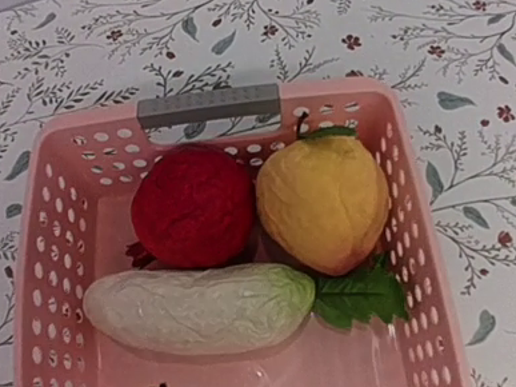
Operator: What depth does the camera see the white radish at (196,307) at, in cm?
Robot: around 21.8 centimeters
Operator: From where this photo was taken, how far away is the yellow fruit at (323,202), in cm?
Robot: around 23.2 centimeters
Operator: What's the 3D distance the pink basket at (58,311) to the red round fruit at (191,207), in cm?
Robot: around 9.6 centimeters
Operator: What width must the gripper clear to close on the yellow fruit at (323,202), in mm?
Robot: around 69 millimeters
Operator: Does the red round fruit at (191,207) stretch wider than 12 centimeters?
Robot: no
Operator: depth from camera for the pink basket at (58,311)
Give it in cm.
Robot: around 21.2 centimeters
